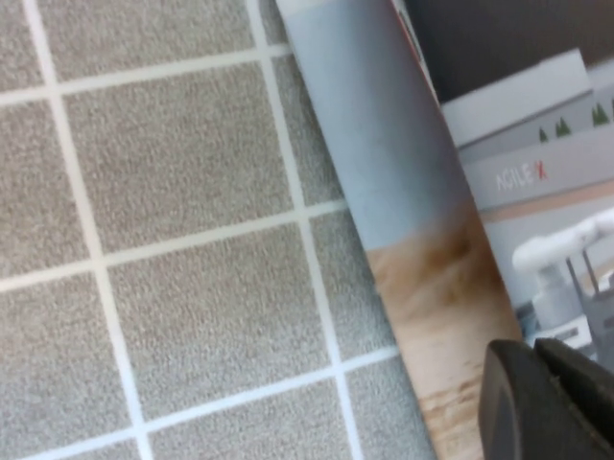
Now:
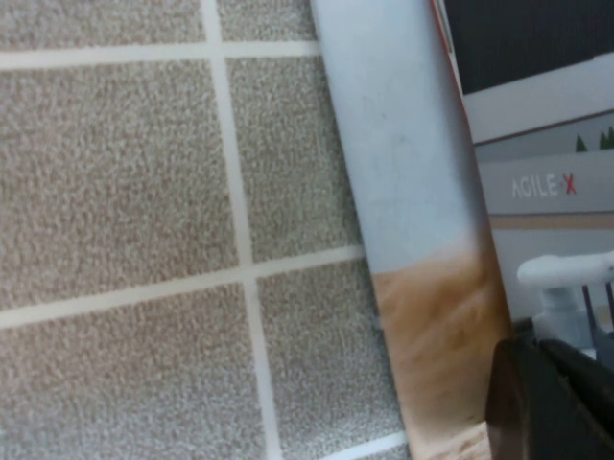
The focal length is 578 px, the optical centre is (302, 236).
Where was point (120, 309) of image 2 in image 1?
[213, 243]
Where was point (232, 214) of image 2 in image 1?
[286, 172]
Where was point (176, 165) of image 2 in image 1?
[243, 140]
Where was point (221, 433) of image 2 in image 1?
[292, 331]
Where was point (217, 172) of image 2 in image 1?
[273, 142]
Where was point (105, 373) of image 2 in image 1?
[207, 288]
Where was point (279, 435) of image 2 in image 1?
[336, 334]
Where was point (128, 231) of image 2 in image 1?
[214, 189]
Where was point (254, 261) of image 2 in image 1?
[306, 205]
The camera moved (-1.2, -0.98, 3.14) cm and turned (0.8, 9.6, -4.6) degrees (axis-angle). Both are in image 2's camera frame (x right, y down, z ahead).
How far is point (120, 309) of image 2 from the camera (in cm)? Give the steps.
In image 1: (213, 243)
Lens distortion: small
Without the rotation = (213, 243) rotated by (-0.8, -9.6, 4.6) degrees = (110, 240)
Disparity in y = 240 - 309 = -69 px
Pixels from centre = 240 - 236 = 4 px
Depth = (focal length × move down - pixels from centre × move ahead) / disparity = (578 × (-0.98) - 4 × 3.14) / (-69) = (-566.44 - 12.56) / (-69) = -579 / (-69) = 8.4 cm
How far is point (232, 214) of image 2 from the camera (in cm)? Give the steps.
In image 1: (286, 172)
Lens distortion: small
Without the rotation = (286, 172) rotated by (-0.8, -9.6, 4.6) degrees = (193, 174)
Disparity in y = 174 - 214 = -40 px
Pixels from centre = 174 - 236 = -62 px
Depth = (focal length × move down - pixels from centre × move ahead) / disparity = (578 × (-0.98) - (-62) × 3.14) / (-40) = (-566.44 - (-194.68)) / (-40) = -371.76 / (-40) = 9.3 cm
